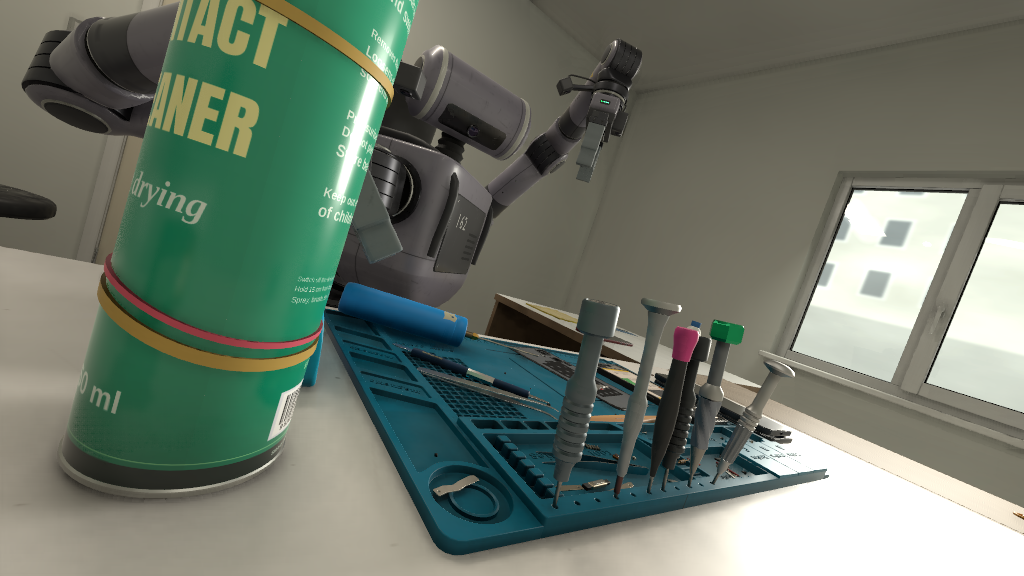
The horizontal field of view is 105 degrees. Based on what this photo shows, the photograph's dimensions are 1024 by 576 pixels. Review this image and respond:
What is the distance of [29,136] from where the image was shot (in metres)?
1.663

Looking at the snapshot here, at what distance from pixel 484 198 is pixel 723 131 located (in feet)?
8.497

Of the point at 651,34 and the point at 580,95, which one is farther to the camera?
the point at 651,34

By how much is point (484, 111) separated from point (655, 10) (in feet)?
7.782

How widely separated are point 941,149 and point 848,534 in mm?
2538

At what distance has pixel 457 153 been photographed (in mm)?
808

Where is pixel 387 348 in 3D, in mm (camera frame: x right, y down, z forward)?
(-104, 51, 331)

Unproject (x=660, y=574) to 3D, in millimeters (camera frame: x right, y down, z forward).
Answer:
(63, 121, 167)

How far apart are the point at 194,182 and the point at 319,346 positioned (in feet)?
0.424

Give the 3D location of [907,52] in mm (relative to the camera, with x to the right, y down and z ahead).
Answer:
(2055, -1224, 2047)

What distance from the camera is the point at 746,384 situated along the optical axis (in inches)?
41.39

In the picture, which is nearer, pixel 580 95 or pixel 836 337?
pixel 580 95

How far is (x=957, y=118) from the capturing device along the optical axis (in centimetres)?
184.5

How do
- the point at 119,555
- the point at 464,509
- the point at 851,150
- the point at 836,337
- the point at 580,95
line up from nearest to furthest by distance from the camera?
the point at 119,555 < the point at 464,509 < the point at 580,95 < the point at 851,150 < the point at 836,337

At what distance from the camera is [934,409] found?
175.7 centimetres

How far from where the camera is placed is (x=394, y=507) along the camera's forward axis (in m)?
0.153

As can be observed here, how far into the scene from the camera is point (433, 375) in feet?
0.983

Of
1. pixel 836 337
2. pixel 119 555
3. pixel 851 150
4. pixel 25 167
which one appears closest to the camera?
pixel 119 555

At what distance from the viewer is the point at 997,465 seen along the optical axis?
1.538 meters

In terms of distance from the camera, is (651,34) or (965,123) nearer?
(965,123)

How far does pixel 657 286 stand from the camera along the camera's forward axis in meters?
2.890

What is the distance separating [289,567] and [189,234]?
10.1 cm

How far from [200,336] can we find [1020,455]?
2.536m
